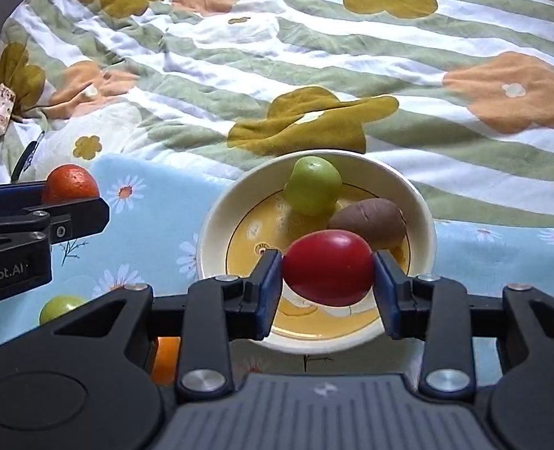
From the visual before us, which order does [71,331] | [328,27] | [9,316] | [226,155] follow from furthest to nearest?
[328,27], [226,155], [9,316], [71,331]

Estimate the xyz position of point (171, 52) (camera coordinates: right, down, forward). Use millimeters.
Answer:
(-281, -434, 984)

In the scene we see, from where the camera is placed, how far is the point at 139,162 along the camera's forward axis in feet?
1.59

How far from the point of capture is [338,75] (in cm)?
81.2

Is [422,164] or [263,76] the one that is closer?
[422,164]

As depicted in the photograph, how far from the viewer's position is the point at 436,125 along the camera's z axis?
64.9cm

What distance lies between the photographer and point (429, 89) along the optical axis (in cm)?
73.1

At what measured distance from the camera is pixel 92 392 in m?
0.06

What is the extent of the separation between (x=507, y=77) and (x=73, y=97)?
3.332 ft

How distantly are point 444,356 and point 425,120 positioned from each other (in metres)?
0.66

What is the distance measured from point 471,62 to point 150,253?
0.73 meters

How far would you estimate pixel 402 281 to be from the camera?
0.353 ft

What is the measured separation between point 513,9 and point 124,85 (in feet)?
3.33

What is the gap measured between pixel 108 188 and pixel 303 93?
46.8 centimetres

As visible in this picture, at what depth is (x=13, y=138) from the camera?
2.926 ft

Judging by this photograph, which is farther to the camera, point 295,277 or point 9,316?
point 9,316

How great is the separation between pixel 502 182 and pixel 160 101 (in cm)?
71.7

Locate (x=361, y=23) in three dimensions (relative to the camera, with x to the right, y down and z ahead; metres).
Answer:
(0.198, -0.482, 0.900)

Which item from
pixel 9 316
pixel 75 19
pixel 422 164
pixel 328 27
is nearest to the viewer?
pixel 9 316

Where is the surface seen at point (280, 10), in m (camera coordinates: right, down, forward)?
(-0.001, -0.556, 0.984)

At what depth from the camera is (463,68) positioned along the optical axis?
75.2 cm

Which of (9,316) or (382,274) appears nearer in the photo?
(382,274)

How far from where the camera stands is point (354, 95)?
76.6cm
